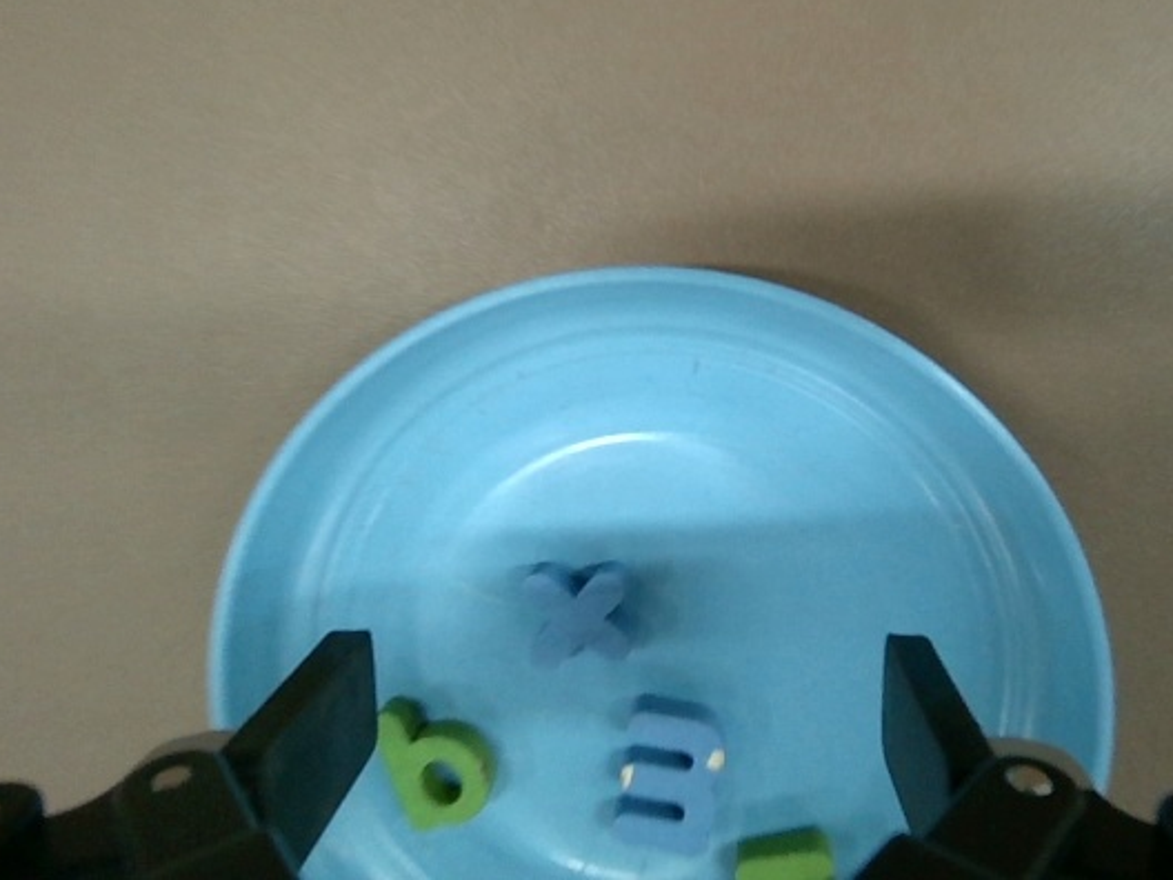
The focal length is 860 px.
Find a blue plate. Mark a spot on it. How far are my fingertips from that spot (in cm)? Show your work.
Where the fingertips would meet: pixel (628, 681), depth ~ 16.4 cm
Blue plate: pixel (805, 496), depth ~ 20.3 cm
Forward = object depth - fingertip depth = 20.3 - 16.4 = 3.9 cm
Right of the fingertips ~ 3.9 cm
Down from the fingertips ~ -2.9 cm
Total distance = sqrt(forward**2 + right**2 + down**2) = sqrt(3.9**2 + 3.9**2 + (-2.9)**2) = 6.2 cm
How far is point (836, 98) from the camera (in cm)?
19.7
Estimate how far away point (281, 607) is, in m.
0.204
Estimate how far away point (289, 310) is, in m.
0.212
